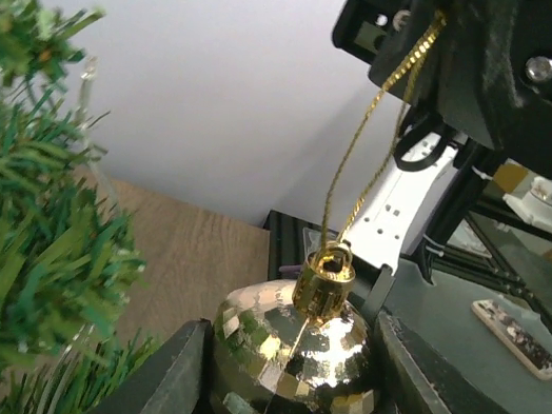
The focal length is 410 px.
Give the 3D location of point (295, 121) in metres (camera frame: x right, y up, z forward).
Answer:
(0.031, 0.137, 0.658)

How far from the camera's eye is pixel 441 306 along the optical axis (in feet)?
2.218

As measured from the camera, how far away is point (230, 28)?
590 mm

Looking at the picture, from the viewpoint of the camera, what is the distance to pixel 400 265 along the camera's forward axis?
739 millimetres

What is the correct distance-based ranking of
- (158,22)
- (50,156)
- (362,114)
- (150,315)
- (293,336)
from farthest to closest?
1. (362,114)
2. (158,22)
3. (150,315)
4. (50,156)
5. (293,336)

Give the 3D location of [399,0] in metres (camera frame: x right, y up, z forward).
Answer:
(0.043, 0.072, 0.139)

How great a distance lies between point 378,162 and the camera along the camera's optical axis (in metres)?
0.696

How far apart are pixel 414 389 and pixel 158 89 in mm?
637

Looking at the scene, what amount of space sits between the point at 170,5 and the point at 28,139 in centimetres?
51.0

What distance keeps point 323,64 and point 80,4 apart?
357 mm

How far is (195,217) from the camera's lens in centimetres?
63.2

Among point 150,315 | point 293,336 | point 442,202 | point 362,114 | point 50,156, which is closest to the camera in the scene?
point 293,336

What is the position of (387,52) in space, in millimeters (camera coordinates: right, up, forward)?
(33, 45, 118)

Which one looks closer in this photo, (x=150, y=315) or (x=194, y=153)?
(x=150, y=315)

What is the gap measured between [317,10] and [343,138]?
201mm

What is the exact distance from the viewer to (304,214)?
743mm

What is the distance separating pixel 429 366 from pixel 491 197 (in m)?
1.348

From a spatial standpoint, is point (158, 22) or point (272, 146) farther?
point (272, 146)

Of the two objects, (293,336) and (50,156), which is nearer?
(293,336)

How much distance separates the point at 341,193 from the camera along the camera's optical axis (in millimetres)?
724

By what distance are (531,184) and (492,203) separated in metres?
0.168

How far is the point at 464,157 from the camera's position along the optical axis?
0.485 meters

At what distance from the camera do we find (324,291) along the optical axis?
0.081 m
